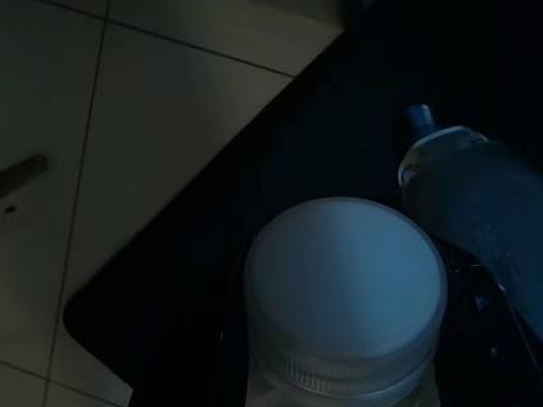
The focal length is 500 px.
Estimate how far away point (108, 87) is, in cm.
63.5
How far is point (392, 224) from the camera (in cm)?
8.7
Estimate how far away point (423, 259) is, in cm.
8.2
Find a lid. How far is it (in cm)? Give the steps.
Position in the image: (344, 276)
Endpoints: (246, 306), (444, 306)
Size in pixels = 444 - 246 = 198 px
True size ≈ 3.1 cm
Distance from the camera = focal length × true size / size in pixels = 500 × 3.1 / 198 = 7.8 cm
